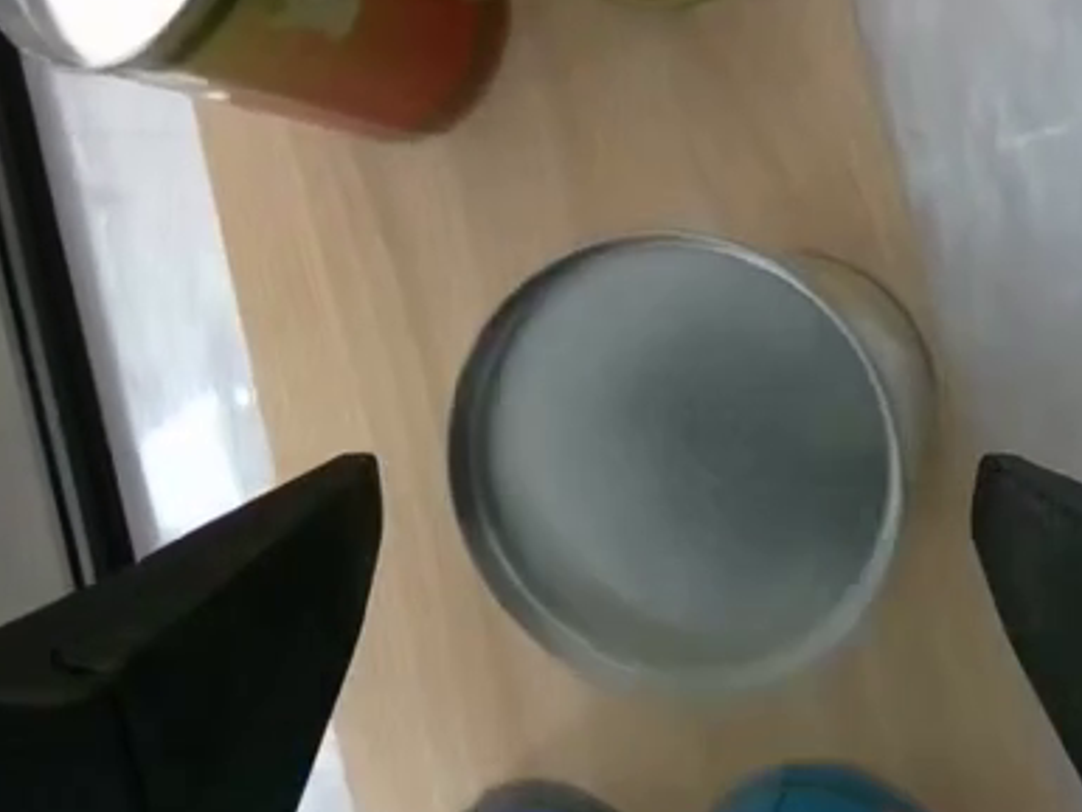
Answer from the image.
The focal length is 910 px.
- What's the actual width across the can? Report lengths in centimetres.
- Approximately 6.8 centimetres.
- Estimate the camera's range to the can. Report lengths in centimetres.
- 13.1 centimetres.
